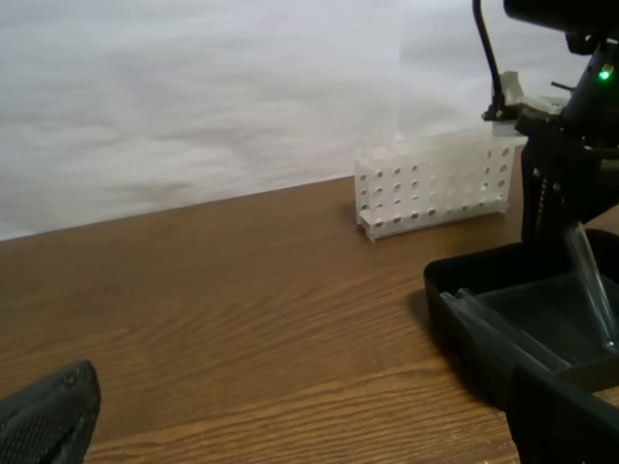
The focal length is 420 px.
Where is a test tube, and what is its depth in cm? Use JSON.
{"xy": [592, 290], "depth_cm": 32.2}
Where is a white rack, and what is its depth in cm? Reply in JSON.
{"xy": [437, 188], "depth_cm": 48.0}
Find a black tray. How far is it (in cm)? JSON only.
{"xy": [462, 290], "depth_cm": 37.2}
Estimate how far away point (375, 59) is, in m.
0.588
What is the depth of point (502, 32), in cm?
60.6
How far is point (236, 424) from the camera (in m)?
0.292
